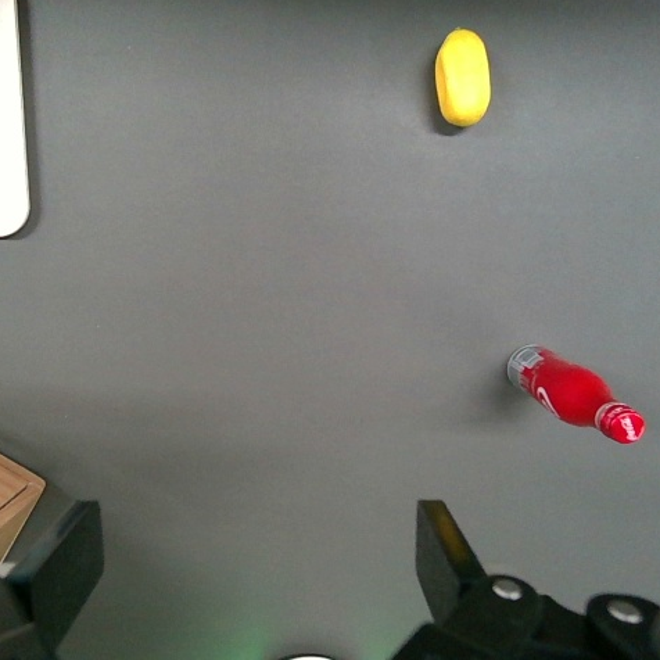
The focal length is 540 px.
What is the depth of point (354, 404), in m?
0.592
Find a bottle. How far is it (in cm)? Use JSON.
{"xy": [571, 390], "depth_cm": 46.0}
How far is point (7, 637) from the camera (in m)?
0.078
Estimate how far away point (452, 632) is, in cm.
7.8
